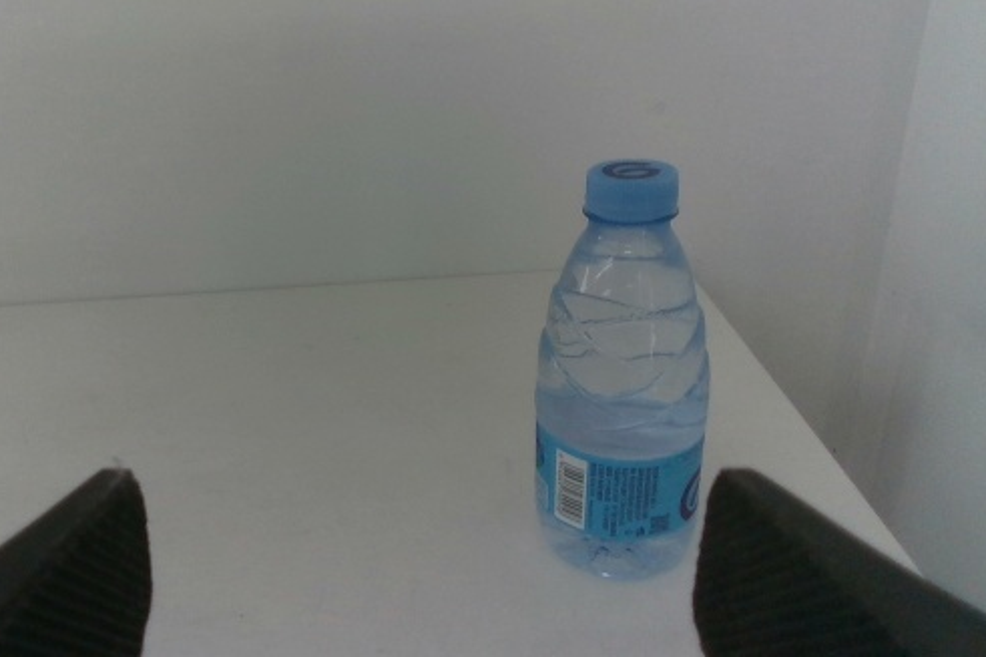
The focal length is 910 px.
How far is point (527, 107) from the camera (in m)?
0.608
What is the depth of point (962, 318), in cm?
55.9
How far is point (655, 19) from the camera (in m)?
0.585
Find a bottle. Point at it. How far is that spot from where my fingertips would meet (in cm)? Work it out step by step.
Where the fingertips would meet: pixel (426, 535), depth: about 11.9 cm
Bottle: pixel (623, 374), depth: about 33.5 cm
Ahead = object depth - fingertip depth = 33.5 - 11.9 = 21.6 cm
Right of the fingertips: about 8.5 cm
Down from the fingertips: about -0.2 cm
Straight-line distance = sqrt(ahead^2 + right^2 + down^2) = sqrt(21.6^2 + 8.5^2 + (-0.2)^2) = 23.2 cm
